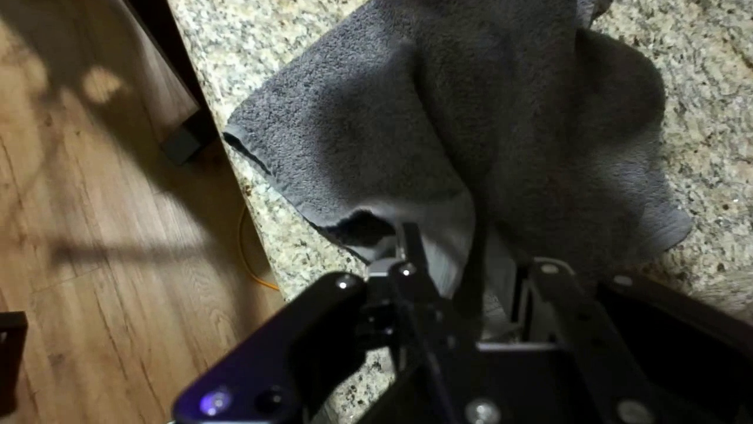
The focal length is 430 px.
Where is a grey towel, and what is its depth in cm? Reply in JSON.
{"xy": [461, 118], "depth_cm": 36.1}
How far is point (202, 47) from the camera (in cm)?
37.3
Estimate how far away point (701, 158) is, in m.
0.41
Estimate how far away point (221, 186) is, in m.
1.22
